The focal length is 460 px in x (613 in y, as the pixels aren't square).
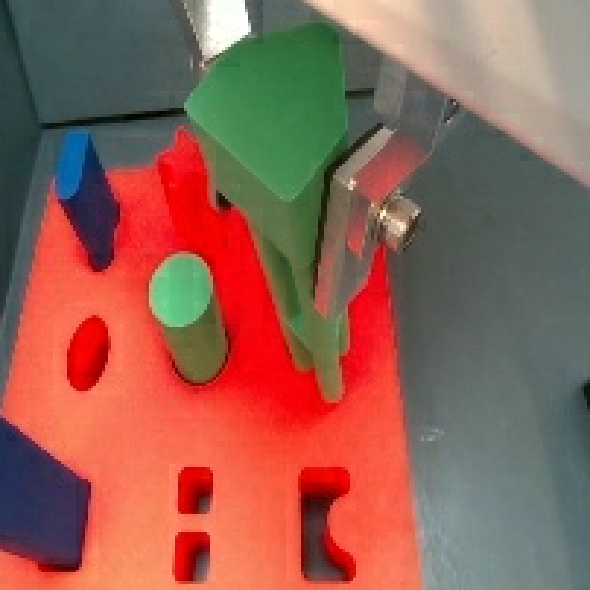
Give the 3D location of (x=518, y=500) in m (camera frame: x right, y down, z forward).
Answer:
(0.134, 0.093, 0.281)

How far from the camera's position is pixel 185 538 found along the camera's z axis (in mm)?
232

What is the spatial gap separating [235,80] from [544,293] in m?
0.29

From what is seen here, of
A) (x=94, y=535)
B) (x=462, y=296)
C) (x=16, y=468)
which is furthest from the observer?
(x=462, y=296)

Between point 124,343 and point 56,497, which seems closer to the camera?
point 56,497

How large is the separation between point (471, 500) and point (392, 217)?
0.22 m

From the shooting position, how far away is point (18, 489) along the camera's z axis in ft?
0.57

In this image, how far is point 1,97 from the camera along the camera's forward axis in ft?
1.20

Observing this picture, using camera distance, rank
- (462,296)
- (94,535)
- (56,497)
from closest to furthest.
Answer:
1. (56,497)
2. (94,535)
3. (462,296)

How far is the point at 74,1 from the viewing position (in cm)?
38.3

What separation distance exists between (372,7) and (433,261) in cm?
28.5

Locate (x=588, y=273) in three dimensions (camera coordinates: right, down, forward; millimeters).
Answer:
(208, -11, 343)

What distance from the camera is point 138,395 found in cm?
25.5

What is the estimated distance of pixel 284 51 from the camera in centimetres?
12.1

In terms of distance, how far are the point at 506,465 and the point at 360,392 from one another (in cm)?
10.7

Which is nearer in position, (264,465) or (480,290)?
(264,465)

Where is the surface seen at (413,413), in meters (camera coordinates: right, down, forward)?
(0.077, 0.058, 0.303)

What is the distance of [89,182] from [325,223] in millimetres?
196

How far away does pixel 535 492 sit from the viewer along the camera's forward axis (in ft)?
0.93

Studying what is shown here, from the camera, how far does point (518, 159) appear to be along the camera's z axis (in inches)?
15.16

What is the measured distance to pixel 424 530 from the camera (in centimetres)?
27.4

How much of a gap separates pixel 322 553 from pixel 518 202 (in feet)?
0.82
